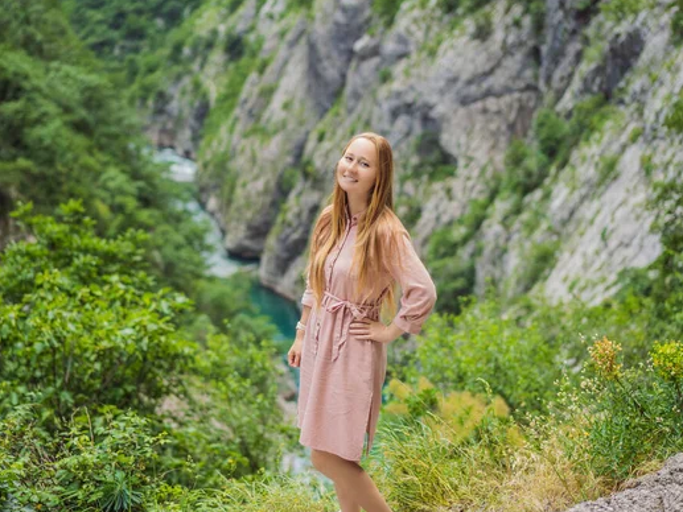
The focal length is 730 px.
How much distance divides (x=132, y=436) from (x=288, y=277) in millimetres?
47372

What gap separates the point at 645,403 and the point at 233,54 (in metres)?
70.7

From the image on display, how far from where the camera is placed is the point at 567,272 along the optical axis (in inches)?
881

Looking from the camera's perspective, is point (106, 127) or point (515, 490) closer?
point (515, 490)

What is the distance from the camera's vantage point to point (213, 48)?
244ft

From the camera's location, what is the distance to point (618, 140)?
24.9 metres

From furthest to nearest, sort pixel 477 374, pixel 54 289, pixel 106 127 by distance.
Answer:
pixel 106 127, pixel 477 374, pixel 54 289

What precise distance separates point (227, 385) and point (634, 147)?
54.6ft

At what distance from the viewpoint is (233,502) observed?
18.6 ft

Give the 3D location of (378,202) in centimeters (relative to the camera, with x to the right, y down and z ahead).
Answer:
(23, -33, 453)

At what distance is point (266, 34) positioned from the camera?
220 feet

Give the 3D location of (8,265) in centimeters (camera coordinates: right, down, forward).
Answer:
(-427, 13, 933)

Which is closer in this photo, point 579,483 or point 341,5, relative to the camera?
point 579,483

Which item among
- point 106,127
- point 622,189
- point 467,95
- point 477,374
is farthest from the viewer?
point 467,95

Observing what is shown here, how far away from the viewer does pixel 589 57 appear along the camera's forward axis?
3031 centimetres

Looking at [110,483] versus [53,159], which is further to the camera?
[53,159]

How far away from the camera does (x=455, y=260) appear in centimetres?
3476

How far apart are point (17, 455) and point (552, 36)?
33921 mm

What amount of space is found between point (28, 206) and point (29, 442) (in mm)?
5301

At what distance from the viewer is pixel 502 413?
678cm

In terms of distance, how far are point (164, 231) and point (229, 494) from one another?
2672cm

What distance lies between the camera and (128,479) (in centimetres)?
521

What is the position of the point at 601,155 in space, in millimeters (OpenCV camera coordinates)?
(8937, -3472, 25265)
